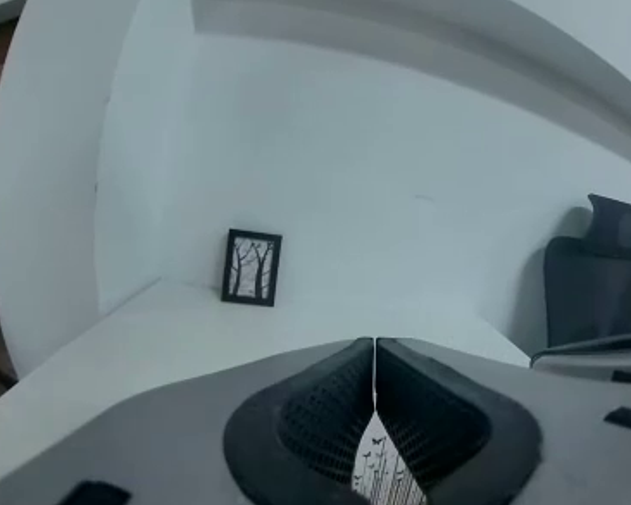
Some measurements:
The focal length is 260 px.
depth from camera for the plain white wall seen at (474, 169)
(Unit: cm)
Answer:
51.1cm
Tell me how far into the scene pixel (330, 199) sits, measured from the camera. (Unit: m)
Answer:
0.540m
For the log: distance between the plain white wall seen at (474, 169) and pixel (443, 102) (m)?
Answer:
0.177m
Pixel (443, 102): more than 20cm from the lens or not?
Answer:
Yes
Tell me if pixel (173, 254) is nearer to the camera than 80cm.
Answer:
Yes
